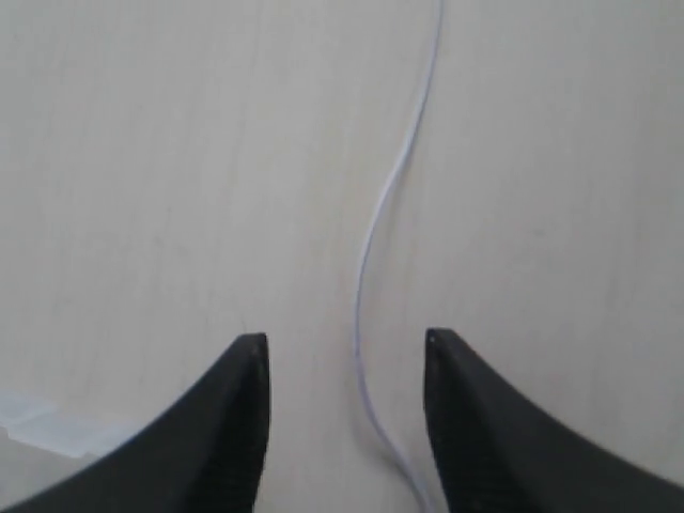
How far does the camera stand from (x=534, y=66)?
6.25 inches

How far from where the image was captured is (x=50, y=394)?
0.576 feet

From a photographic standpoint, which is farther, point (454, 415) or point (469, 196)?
point (469, 196)

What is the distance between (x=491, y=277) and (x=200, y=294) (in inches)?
3.57

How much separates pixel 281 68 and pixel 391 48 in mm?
36

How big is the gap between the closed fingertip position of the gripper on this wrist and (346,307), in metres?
0.042

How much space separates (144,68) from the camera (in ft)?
0.597

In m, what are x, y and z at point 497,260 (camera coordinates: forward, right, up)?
(0.154, 0.046, -0.008)

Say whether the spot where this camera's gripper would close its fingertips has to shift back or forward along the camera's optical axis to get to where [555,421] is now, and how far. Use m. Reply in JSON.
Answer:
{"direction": "back", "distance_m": 0.035}

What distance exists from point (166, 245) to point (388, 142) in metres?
0.080

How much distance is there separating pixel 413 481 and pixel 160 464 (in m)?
0.104

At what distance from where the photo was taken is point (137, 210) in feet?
0.580

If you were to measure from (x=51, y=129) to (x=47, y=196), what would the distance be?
2.3 centimetres

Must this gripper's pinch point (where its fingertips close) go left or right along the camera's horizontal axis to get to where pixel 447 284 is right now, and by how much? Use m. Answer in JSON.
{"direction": "right", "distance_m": 0.030}

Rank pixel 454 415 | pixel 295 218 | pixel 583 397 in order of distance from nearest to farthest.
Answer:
pixel 454 415
pixel 583 397
pixel 295 218

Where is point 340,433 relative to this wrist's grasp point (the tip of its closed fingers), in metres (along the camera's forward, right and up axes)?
(0.037, -0.001, -0.028)

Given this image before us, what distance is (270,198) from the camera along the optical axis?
169 millimetres

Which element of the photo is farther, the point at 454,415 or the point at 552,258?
the point at 552,258

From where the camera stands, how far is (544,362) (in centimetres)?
14.9

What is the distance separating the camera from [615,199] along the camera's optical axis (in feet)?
0.493

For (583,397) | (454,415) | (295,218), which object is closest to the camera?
(454,415)

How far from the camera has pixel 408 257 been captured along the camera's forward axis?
159 millimetres

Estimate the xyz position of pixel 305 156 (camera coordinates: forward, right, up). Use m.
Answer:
(0.168, -0.011, 0.024)

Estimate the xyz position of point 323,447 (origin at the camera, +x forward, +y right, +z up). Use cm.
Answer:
(15.7, -0.5, -6.4)

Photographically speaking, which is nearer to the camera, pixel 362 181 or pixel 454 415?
pixel 454 415

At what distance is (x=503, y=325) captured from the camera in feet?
0.499
